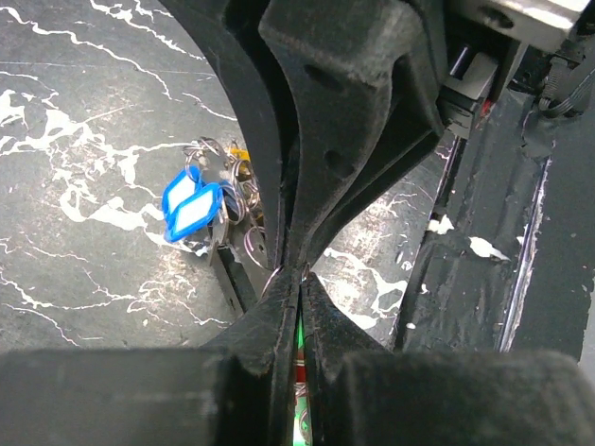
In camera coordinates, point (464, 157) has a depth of 29cm.
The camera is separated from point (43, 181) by 24cm.
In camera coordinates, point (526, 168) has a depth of 30cm.
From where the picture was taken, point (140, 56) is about 27cm away.
